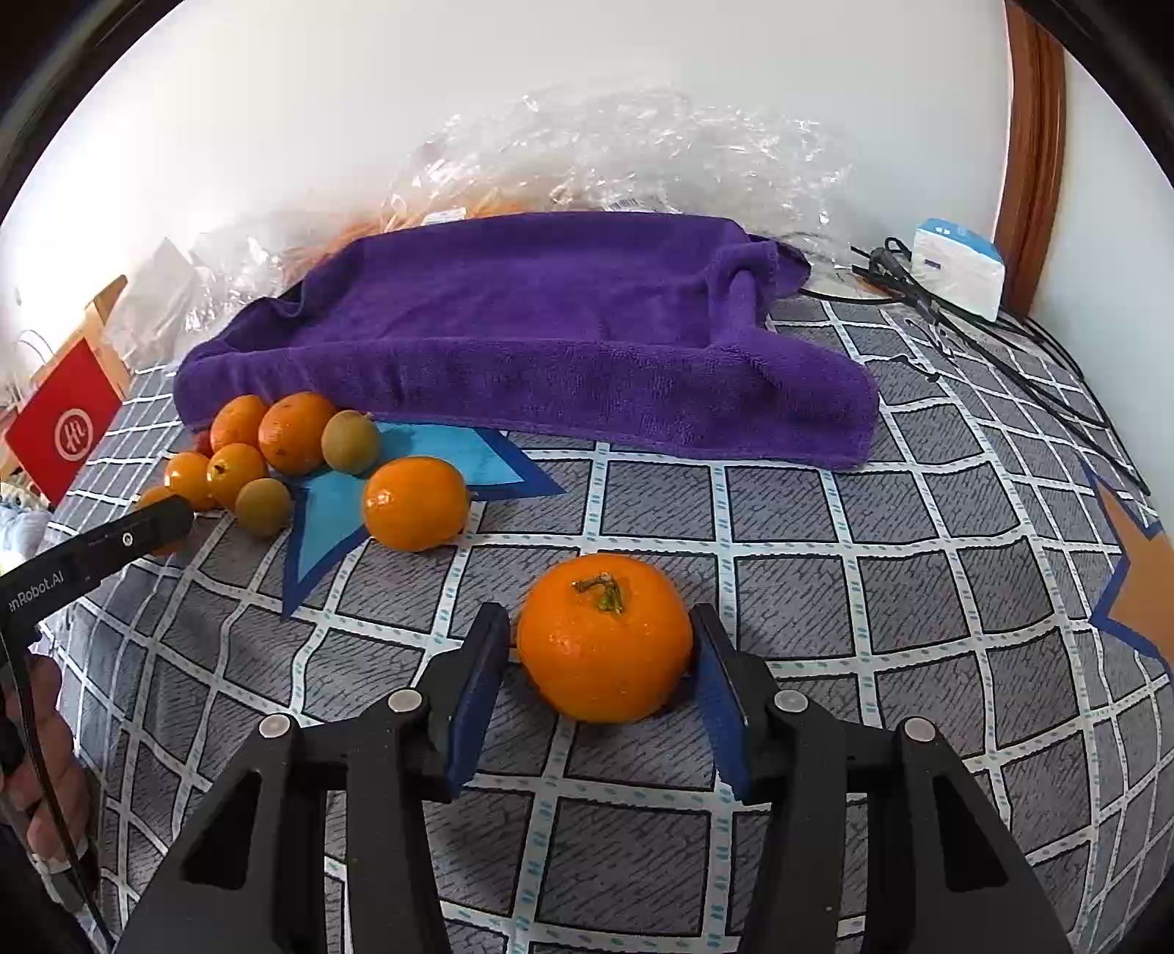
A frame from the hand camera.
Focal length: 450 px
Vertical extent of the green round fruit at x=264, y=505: 1.9cm
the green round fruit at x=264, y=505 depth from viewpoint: 14.6cm
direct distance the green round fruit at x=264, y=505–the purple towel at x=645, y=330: 19.4cm
